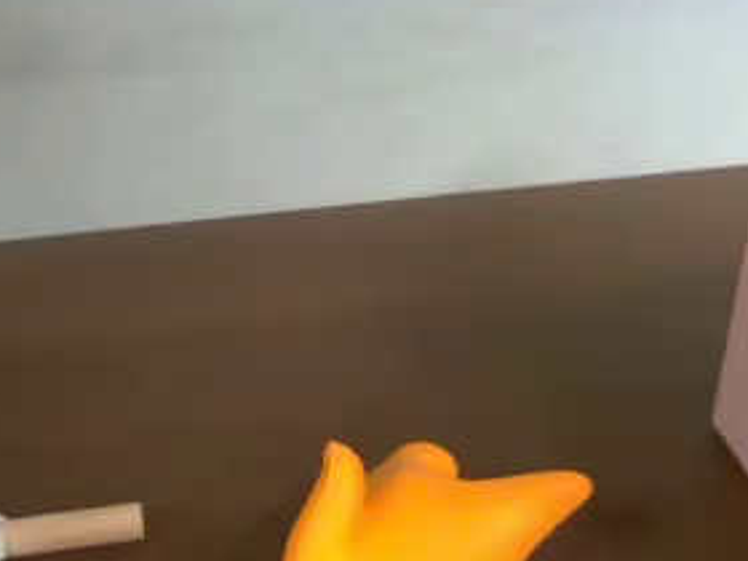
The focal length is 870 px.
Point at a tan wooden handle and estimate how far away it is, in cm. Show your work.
Pixel: (94, 527)
Edge pixels: (4, 539), (142, 521)
Span in the image = sqrt((142 - 4)^2 + (539 - 521)^2) = 139 px
Physical span ≈ 5.3 cm
Depth = focal length * physical span / span in the image = 870 * 5.3 / 139 = 33.2 cm
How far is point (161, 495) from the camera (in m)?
0.372
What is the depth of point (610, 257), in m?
0.519
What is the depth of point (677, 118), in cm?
60.0
